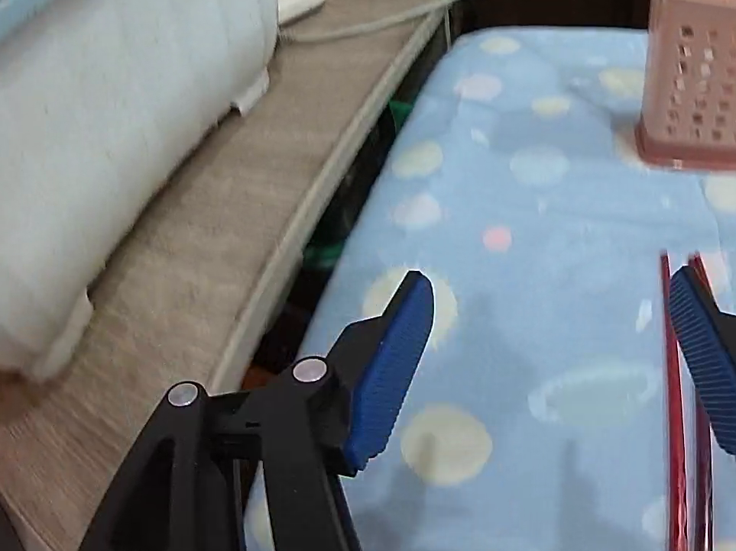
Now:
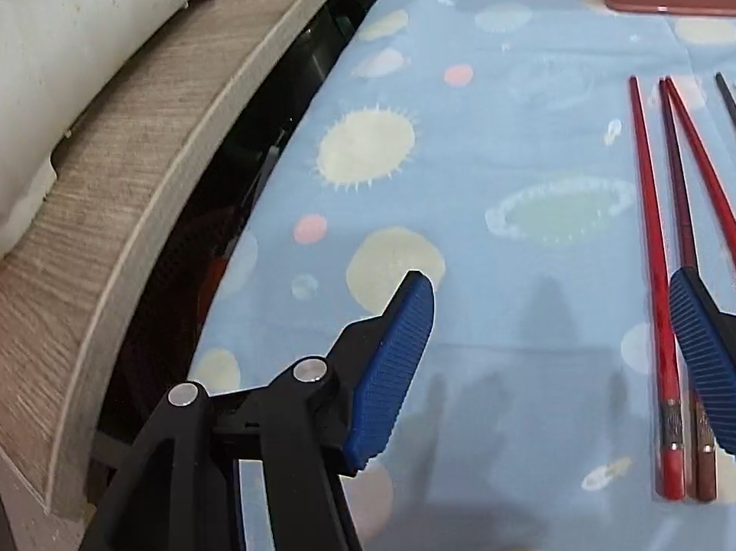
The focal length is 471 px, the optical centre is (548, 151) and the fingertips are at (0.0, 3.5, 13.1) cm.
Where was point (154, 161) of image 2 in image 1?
[208, 333]
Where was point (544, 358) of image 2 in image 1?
[575, 530]
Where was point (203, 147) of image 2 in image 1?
[255, 324]
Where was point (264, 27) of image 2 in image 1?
[303, 180]
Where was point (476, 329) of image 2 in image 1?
[516, 504]
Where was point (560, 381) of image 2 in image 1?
[588, 547]
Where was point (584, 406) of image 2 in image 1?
out of view
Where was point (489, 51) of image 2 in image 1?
[526, 210]
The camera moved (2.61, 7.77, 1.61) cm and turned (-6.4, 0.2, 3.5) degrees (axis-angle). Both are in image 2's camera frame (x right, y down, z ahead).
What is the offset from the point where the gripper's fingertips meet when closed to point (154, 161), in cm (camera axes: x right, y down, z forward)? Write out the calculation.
Same point in image 1: (208, 333)
Lens distortion: too large to triangulate
Depth ≈ 17.2 cm
Right of the camera ≈ -19.5 cm
Down from the camera ≈ 0.5 cm
From the fingertips = (right, down, depth) - fingertips = (-19.5, 0.5, 17.2) - (0.0, 3.5, 13.1) = (-19.5, -3.0, 4.1) cm
Between the fingers? no
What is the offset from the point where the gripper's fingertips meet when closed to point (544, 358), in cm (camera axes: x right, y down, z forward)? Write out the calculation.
Same point in image 1: (575, 530)
Lens distortion: too large to triangulate
Depth ≈ 17.7 cm
Right of the camera ≈ -0.2 cm
Down from the camera ≈ 8.4 cm
From the fingertips = (right, down, depth) - fingertips = (-0.2, 8.4, 17.7) - (0.0, 3.5, 13.1) = (-0.2, 4.9, 4.6) cm
Between the fingers? no
